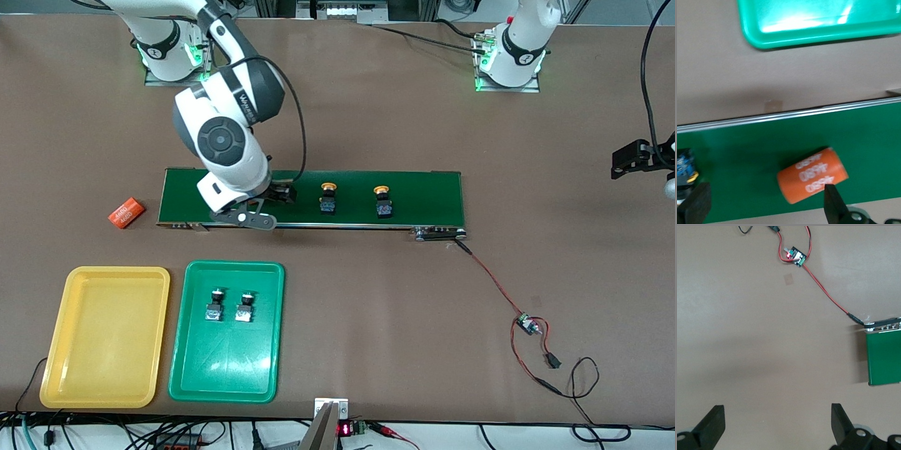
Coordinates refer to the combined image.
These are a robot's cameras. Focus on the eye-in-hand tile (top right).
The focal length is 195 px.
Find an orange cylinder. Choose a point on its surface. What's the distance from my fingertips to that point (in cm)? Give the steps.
Where the fingertips would meet: pixel (769, 189), depth ≈ 16.4 cm
Orange cylinder: pixel (812, 175), depth ≈ 23.2 cm
Ahead = object depth - fingertip depth = 23.2 - 16.4 = 6.8 cm
Right of the fingertips ≈ 4.7 cm
Down from the fingertips ≈ 0.8 cm
Straight-line distance = √(ahead² + right² + down²) = √(6.8² + 4.7² + 0.8²) = 8.3 cm
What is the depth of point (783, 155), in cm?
26.2
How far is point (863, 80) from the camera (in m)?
0.310
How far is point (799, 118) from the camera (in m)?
0.248
